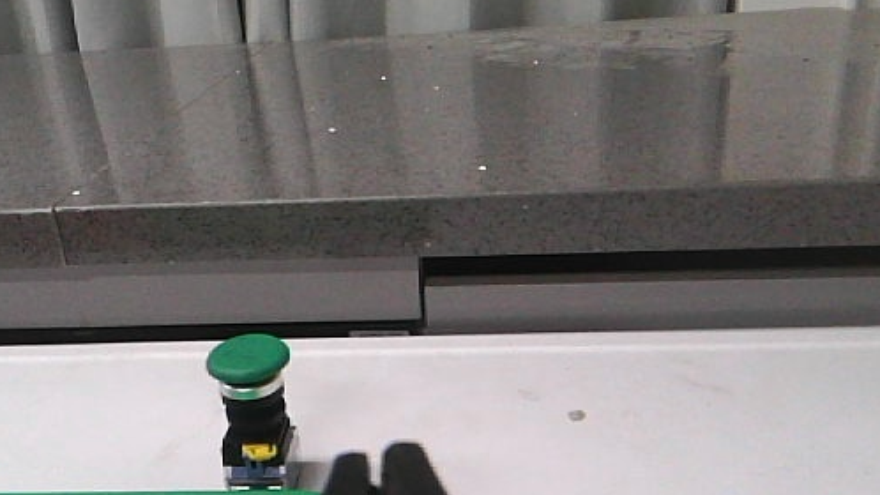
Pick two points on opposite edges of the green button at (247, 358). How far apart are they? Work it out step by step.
Physical size: about 3.6 cm
Opposite edges: (209, 358), (288, 358)
Size in the image = 288 - 209 = 79 px
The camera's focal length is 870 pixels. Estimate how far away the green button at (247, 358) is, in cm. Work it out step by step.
Distance = focal length * physical size / size in the image = 870 * 3.6 / 79 = 39.6 cm
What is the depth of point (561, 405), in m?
0.48
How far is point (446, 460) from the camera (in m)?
0.44
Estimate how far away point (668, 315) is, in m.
0.55
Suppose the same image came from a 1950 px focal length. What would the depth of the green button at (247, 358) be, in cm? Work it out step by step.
Distance = focal length * physical size / size in the image = 1950 * 3.6 / 79 = 88.9 cm
